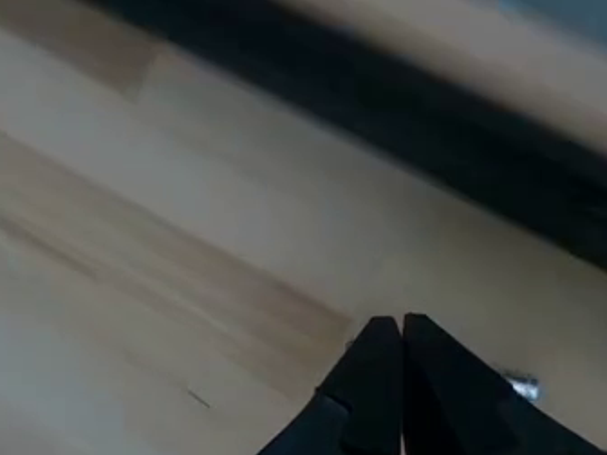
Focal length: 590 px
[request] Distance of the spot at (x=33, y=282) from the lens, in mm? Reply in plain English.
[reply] The camera is 162 mm from the spot at (x=33, y=282).
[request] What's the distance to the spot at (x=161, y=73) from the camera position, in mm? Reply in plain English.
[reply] Approximately 150 mm.
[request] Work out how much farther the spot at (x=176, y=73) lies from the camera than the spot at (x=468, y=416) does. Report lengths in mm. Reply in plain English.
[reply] I'd say 84 mm.
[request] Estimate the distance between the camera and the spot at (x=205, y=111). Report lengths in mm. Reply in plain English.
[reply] Estimated at 147 mm.
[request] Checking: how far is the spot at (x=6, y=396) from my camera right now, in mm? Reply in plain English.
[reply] About 165 mm.
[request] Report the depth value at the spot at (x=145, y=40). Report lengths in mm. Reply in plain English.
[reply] Around 151 mm.
